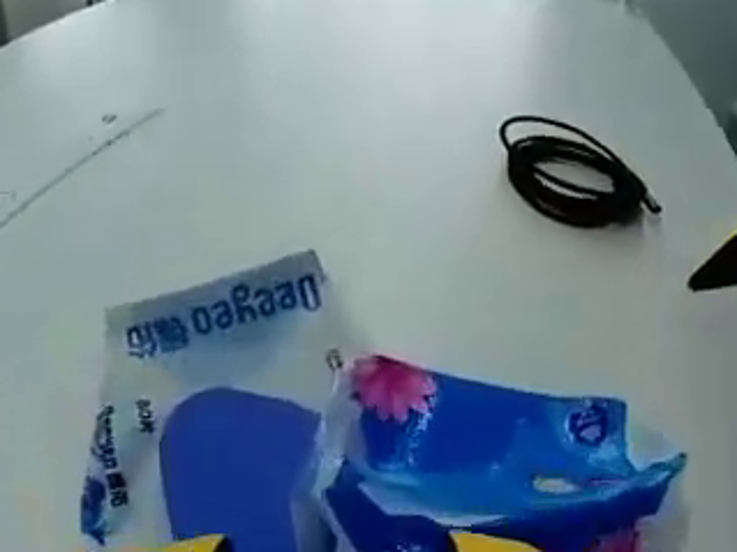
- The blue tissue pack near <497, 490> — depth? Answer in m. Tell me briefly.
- The blue tissue pack near <497, 490> has a depth from the camera of 0.147 metres.
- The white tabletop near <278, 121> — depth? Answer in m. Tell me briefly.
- The white tabletop near <278, 121> has a depth from the camera of 0.375 metres.
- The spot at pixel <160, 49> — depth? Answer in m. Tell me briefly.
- The spot at pixel <160, 49> has a depth from the camera of 0.524 metres.
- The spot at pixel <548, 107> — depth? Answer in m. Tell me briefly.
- The spot at pixel <548, 107> has a depth from the camera of 0.454 metres.
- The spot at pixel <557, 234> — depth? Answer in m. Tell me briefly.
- The spot at pixel <557, 234> has a depth from the camera of 0.297 metres.
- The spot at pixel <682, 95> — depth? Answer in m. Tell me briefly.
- The spot at pixel <682, 95> has a depth from the camera of 0.609 metres.
